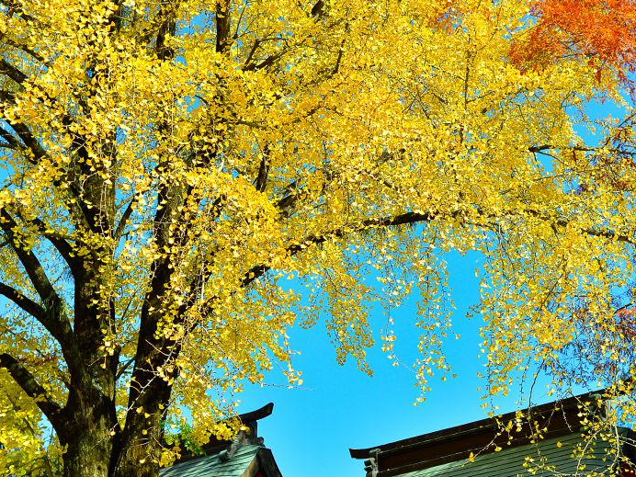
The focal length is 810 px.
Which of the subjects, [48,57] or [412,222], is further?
[412,222]

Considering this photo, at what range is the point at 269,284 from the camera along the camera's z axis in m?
9.66

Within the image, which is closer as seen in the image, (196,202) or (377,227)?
(196,202)

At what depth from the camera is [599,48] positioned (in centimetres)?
1218

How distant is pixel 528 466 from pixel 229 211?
23.4 ft

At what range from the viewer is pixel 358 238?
1100cm

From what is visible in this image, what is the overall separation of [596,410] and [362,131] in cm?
619

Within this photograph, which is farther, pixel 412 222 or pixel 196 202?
pixel 412 222

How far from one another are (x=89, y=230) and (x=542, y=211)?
18.4 ft

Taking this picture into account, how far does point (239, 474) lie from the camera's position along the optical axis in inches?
576

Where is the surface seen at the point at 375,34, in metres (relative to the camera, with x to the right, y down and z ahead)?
(0.70, -2.46, 9.82)

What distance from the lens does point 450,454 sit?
14808mm

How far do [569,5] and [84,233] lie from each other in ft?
27.5

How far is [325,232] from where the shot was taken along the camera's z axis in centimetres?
937

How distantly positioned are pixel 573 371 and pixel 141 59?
7.14 meters

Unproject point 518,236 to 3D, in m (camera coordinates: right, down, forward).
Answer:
(2.60, -0.03, 10.31)

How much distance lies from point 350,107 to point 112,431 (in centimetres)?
450

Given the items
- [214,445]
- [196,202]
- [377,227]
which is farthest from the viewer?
[214,445]

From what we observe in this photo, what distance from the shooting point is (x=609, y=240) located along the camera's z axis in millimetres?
10373

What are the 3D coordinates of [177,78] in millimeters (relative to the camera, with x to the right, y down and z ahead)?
(-1393, -1603, 8366)

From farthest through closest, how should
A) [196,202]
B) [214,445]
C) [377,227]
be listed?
1. [214,445]
2. [377,227]
3. [196,202]

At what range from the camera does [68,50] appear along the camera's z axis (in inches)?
330

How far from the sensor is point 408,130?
9109mm
